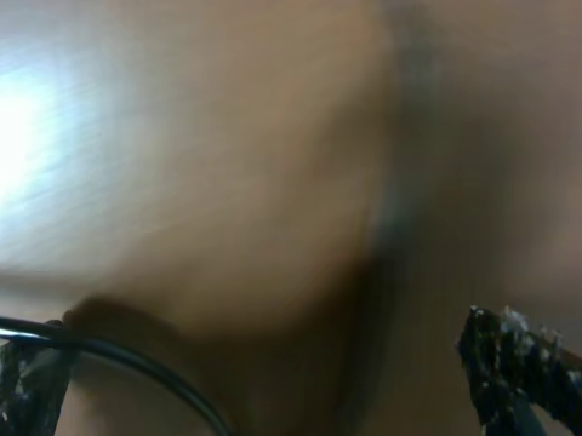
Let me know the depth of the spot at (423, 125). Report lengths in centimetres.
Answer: About 10.6 cm from the camera.
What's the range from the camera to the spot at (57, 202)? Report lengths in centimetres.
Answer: It's about 8.5 cm away.
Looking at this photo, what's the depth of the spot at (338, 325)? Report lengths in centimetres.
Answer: About 11.1 cm from the camera.
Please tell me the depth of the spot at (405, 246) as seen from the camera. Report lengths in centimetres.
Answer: It's 11.2 cm away.
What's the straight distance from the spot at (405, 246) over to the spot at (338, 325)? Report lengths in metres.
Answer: 0.029 m
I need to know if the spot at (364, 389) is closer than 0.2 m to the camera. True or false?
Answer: True
